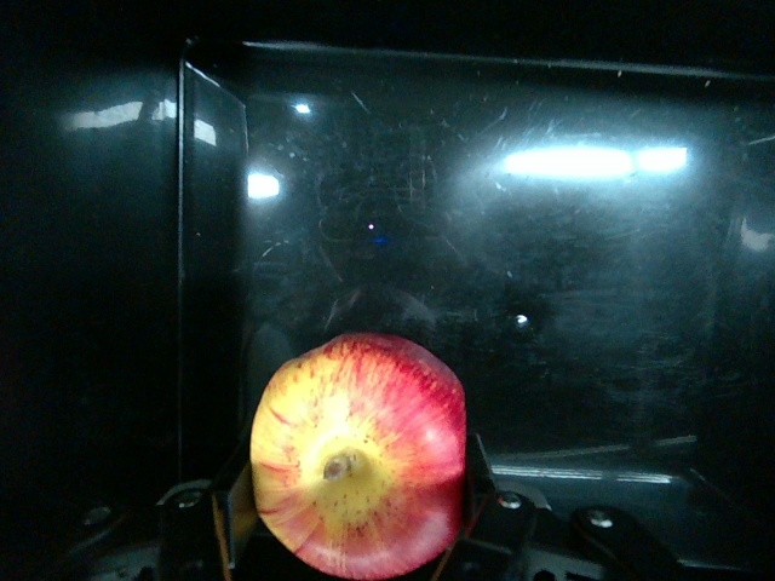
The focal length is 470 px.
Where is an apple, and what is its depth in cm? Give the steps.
Pixel: (359, 432)
Edges: (251, 456), (464, 456)
Size in pixels = 464 - 251 = 213 px
Real size ≈ 6.0 cm
Distance from the camera = focal length × real size / size in pixels = 470 × 6.0 / 213 = 13.2 cm
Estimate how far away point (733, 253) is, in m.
0.197
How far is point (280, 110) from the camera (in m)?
0.193
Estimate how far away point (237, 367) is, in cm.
20.9
